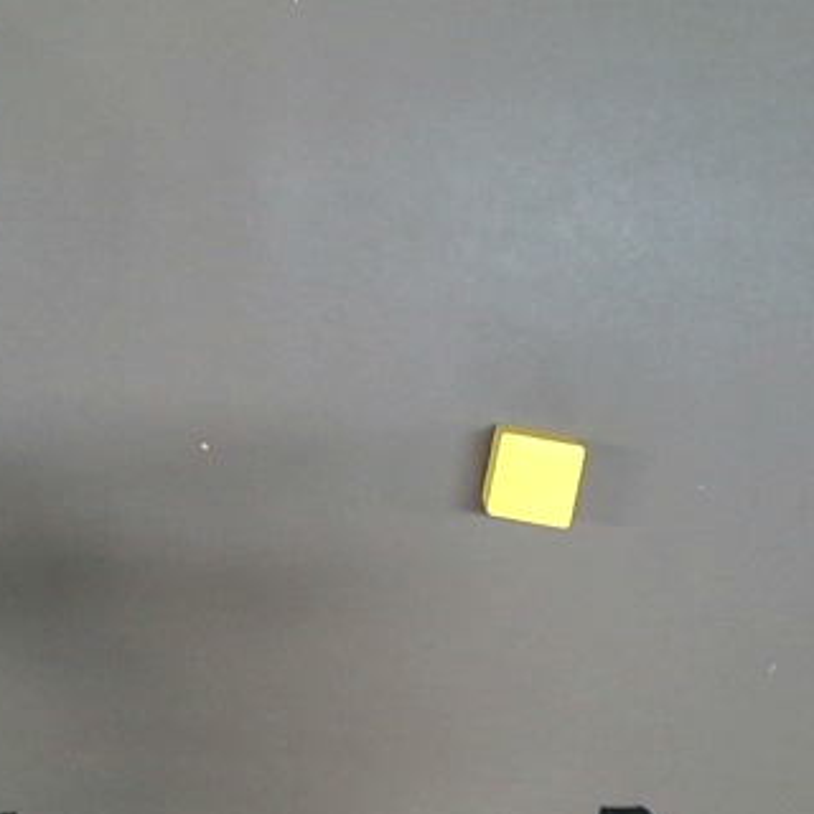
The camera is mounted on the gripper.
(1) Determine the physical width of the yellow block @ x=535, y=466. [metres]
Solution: about 0.053 m
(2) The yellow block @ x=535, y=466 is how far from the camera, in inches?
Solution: about 22.5 in
